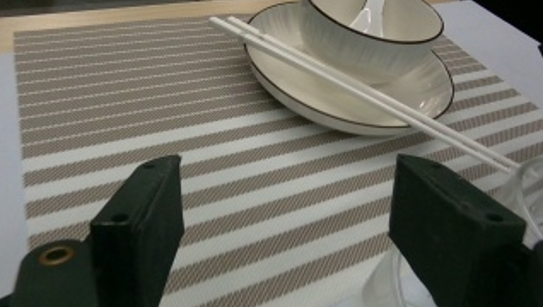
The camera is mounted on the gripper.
The bowl at [354, 48] — depth (meters)? Answer in a sentence. -> From the look of it, the bowl at [354, 48] is 0.268 meters from the camera.
How much extra depth does pixel [463, 40] have over pixel [376, 98] (meters)? Answer in a sentence. -> Along the viewing axis, pixel [463, 40] lies beyond pixel [376, 98] by 0.184 meters.
Guess how far pixel [369, 70] is from the lens. Give it in meters. Answer in a sentence. -> The range from the camera to pixel [369, 70] is 0.281 meters.
Is pixel [371, 185] or is pixel [535, 81] the farther one from the camera? Answer in a sentence. -> Between pixel [371, 185] and pixel [535, 81], the more distant from the lens is pixel [535, 81].
Say which is nearer to the lens: pixel [444, 133] or pixel [369, 0]. Answer in a sentence. -> Comparing pixel [444, 133] and pixel [369, 0], the smaller distance from the camera belongs to pixel [444, 133].
What's the 3D distance pixel [376, 98] to the bowl at [354, 48] (meters)? Answer in a sentence. -> The distance of pixel [376, 98] from the bowl at [354, 48] is about 0.039 meters.
